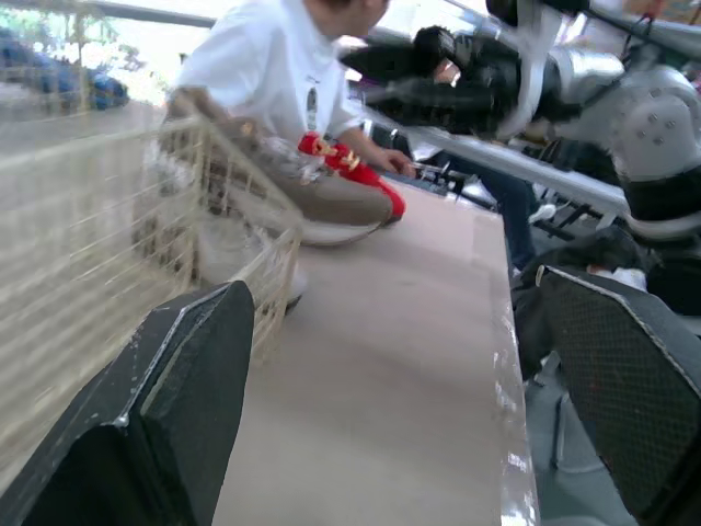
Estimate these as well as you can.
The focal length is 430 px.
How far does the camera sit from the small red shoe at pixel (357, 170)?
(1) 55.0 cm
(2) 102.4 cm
(1)
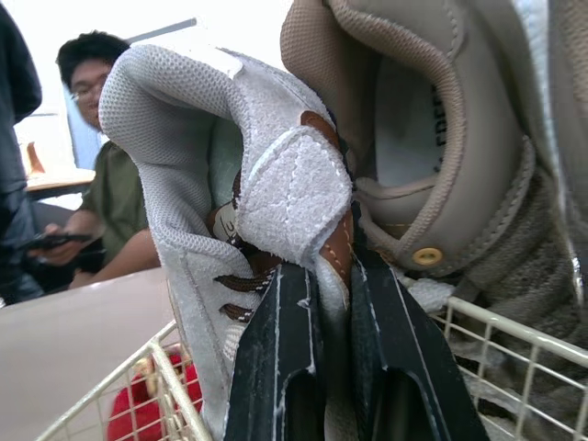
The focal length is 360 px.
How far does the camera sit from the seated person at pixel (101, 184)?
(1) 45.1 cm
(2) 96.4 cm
(2)
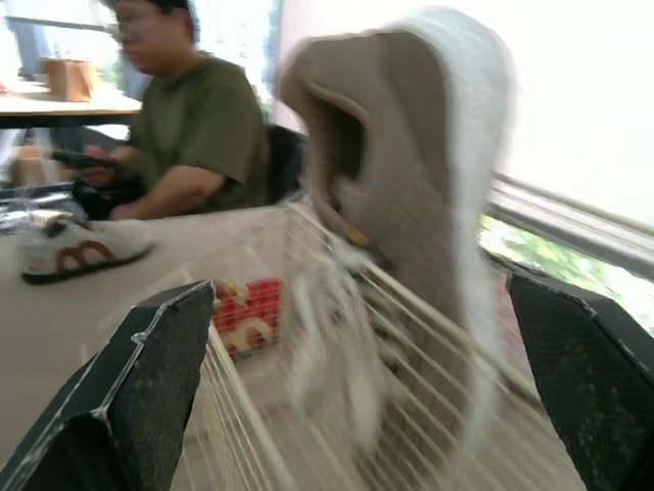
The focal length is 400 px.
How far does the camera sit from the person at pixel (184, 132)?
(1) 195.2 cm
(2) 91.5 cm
(2)
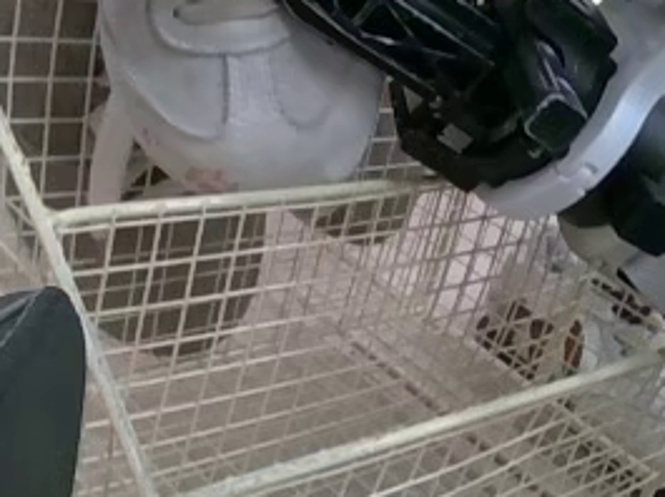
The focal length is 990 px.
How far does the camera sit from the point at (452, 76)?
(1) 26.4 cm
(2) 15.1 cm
(1)
